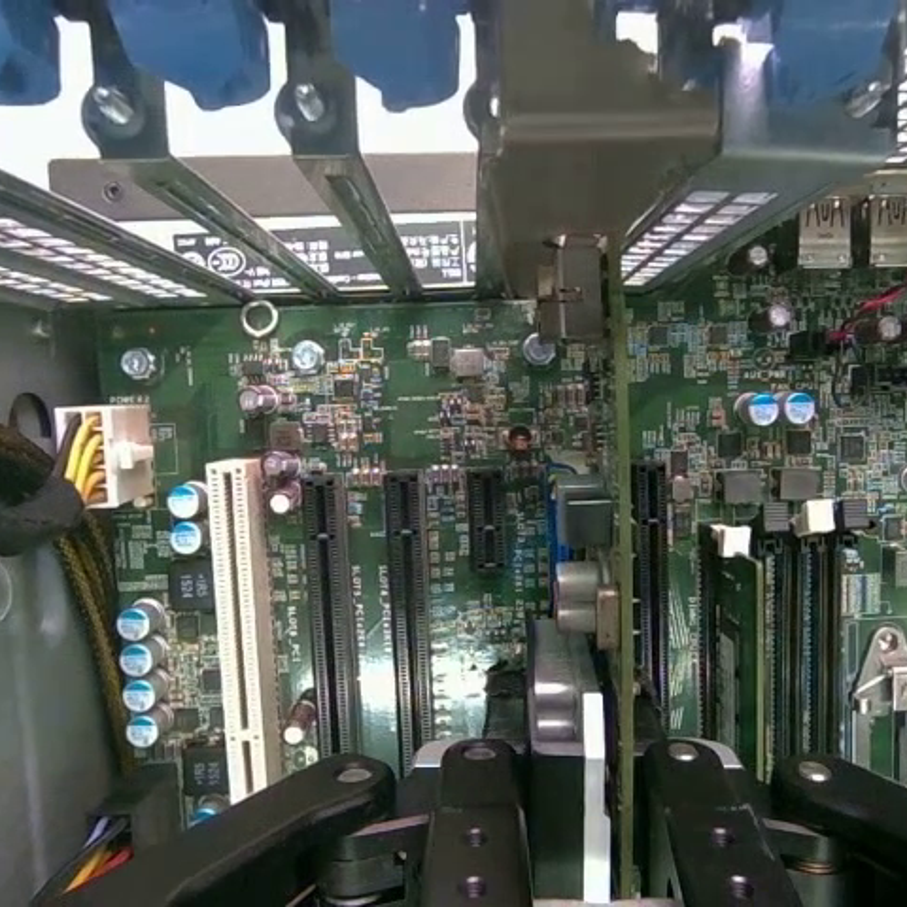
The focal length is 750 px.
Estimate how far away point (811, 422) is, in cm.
19.7
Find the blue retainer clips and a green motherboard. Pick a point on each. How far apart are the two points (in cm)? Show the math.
Blue retainer clips: at (189, 46), depth ≈ 6.8 cm
Green motherboard: at (435, 397), depth ≈ 19.1 cm
Difference in the image plane ≈ 2.3 cm
Depth difference = 19.1 − 6.8 = 12.3 cm
Distance = √(difference in the image plane² + depth difference²) = √(2.3² + 12.3²) = 12.5 cm
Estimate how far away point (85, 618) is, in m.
0.183
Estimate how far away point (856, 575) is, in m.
0.202
